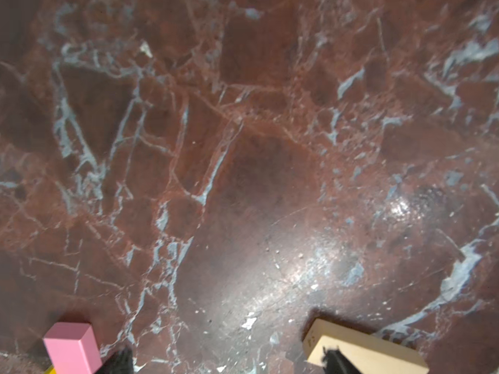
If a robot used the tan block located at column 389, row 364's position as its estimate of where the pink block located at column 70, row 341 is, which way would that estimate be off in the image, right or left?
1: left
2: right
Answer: 2: right
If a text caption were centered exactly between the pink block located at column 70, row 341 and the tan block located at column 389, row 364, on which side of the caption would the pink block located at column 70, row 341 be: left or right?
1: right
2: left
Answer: 2: left
